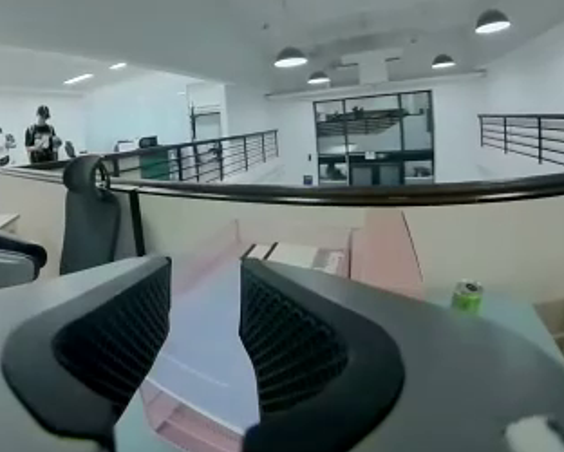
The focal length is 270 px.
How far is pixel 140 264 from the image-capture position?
0.098 meters

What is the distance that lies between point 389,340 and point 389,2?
538.0 centimetres

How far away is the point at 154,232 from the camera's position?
3.286 feet

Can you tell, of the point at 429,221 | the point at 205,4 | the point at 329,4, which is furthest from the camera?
the point at 329,4

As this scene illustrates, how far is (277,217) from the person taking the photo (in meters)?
0.847

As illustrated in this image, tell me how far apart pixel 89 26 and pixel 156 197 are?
2.414 meters

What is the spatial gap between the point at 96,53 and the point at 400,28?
221.56 inches

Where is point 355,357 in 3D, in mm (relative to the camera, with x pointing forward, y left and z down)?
(67, -18, 31)

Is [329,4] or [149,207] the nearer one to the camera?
[149,207]

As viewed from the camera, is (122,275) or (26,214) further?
(26,214)

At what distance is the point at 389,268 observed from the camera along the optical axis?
1.010 ft

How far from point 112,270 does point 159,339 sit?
1.39 inches

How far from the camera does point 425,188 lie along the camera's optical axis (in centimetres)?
76.4

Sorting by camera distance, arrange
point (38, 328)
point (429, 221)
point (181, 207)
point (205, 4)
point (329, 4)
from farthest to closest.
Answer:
1. point (329, 4)
2. point (205, 4)
3. point (181, 207)
4. point (429, 221)
5. point (38, 328)

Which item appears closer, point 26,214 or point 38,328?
point 38,328

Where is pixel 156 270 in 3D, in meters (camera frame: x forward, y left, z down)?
(0.099, 0.046, 0.019)

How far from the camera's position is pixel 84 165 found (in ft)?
2.775

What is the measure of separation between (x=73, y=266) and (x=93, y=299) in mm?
1172

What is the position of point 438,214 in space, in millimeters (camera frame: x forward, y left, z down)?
(724, -407, -10)

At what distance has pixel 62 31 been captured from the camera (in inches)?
60.11

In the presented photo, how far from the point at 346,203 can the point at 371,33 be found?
574.0 centimetres

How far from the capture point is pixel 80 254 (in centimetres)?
91.9

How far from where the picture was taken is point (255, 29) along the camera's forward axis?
157.41 inches
